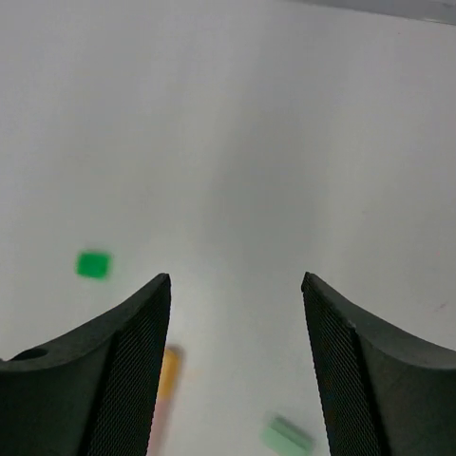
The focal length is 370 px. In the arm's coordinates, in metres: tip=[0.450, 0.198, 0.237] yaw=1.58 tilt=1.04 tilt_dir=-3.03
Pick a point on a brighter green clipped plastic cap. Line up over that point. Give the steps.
Brighter green clipped plastic cap: pixel (93, 263)
Where the gripper would land: (276, 287)
Gap right in the image: about -0.193 m
Gap up in the image: about 0.026 m
Image right, in the arm's axes = (cos(yaw), sin(yaw)) = (cos(1.58), sin(1.58)) = (-0.009, 1.000)
Image up, in the arm's axes = (-sin(yaw), cos(yaw)) = (-1.000, -0.009)
Move = gap right * image right + gap up * image up = -0.193 * (-0.009, 1.000) + 0.026 * (-1.000, -0.009) = (-0.024, -0.193) m
Goal = tip + move = (0.450, 0.198) + (-0.024, -0.193) = (0.426, 0.005) m
Length of the move = sqrt((-0.024)^2 + (-0.193)^2) = 0.194 m
Lined up already (within 0.02 m)? 0.194 >= 0.02, so no
